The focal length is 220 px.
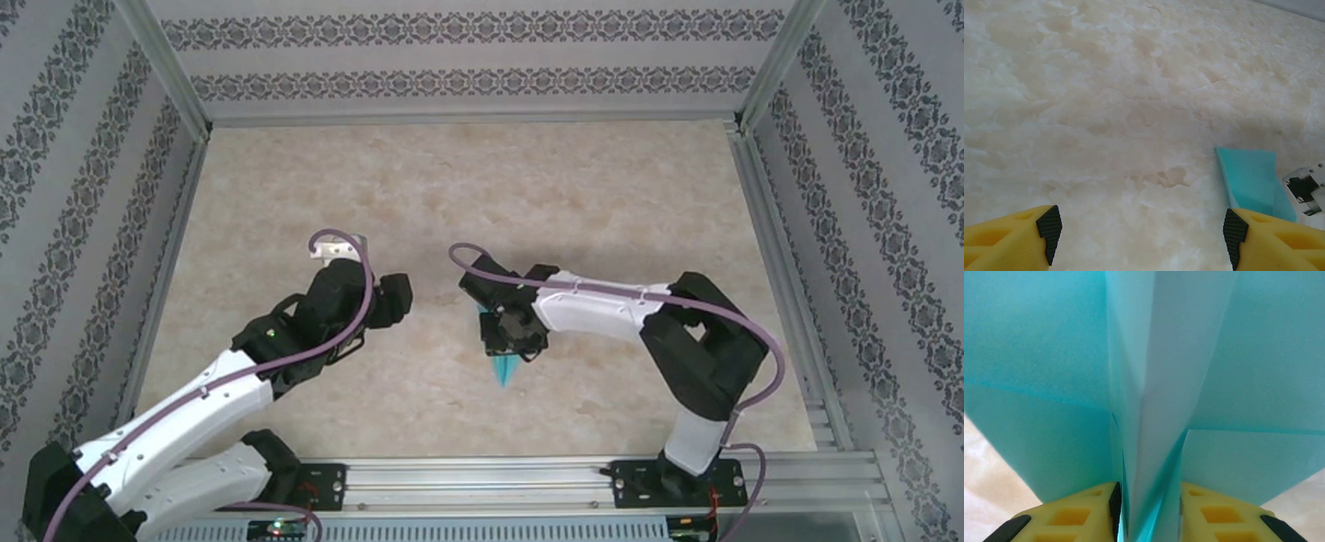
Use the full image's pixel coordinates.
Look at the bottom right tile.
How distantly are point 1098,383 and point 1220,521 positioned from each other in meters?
0.07

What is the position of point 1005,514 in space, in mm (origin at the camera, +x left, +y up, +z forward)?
(72, -55, 113)

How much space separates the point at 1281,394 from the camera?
0.09 meters

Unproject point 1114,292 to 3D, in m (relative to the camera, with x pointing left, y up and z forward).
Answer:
(0.011, 0.041, 0.077)

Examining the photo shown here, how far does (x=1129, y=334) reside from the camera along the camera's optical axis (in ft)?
0.26

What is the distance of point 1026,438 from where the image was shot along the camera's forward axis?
0.10 m

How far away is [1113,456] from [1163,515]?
0.112ft

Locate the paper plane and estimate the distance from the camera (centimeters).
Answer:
(1150, 384), 8.1 centimeters

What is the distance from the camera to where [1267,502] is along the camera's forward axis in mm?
97

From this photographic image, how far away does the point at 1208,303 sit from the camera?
0.08 meters

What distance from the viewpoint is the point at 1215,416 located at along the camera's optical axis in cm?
9.0

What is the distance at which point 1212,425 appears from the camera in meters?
0.09

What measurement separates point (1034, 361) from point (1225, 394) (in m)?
0.08

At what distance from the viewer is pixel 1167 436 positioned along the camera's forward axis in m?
0.09

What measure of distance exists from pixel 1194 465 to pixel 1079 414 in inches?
2.08
